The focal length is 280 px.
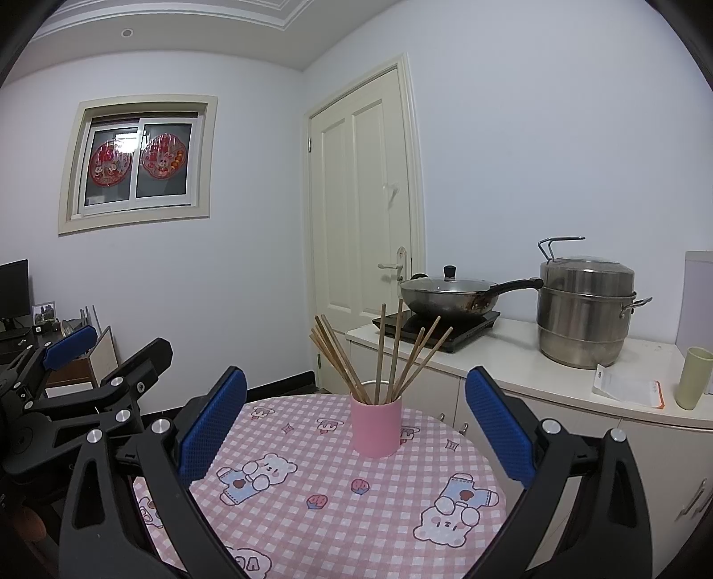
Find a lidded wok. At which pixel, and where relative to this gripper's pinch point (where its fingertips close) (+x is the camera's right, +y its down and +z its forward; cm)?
[450, 296], offset (24.4, -2.1, 54.9)

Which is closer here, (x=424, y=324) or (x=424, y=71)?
(x=424, y=324)

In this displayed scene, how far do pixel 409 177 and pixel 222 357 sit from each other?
1480mm

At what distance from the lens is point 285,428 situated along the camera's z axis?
0.460 metres

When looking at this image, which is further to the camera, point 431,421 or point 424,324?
point 424,324

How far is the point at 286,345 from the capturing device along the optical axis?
184.4 cm

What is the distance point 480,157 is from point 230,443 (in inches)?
44.94

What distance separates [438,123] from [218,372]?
1.823m

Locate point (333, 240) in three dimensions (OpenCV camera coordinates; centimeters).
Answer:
(-12.4, -29.7, 161.8)

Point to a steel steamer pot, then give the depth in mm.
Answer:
(584,307), 432 mm

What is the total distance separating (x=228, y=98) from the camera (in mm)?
1369

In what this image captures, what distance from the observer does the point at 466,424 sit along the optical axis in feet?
1.743

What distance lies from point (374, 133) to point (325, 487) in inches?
57.00

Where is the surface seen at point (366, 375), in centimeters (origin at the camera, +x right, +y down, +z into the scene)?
(3.5, 24.5, 77.5)

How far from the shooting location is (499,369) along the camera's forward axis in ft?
1.693

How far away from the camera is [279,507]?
0.269 m

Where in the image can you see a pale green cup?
(693, 379)

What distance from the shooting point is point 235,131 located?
1.452m

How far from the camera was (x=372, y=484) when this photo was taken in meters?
0.319
